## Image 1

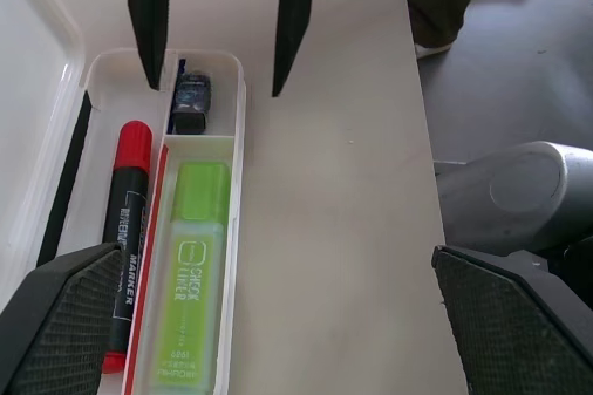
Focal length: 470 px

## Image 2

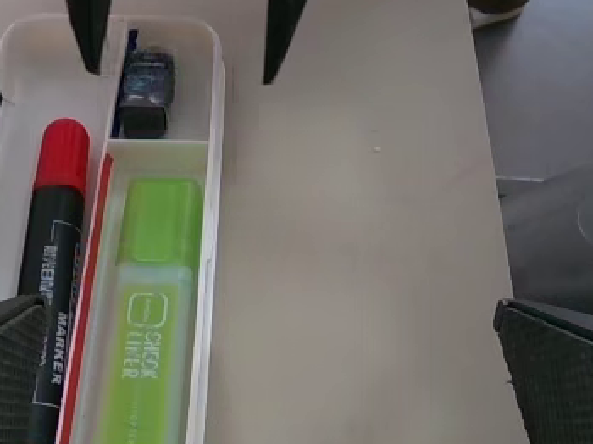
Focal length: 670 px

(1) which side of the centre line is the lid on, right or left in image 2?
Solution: left
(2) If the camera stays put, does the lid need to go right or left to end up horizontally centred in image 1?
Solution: right
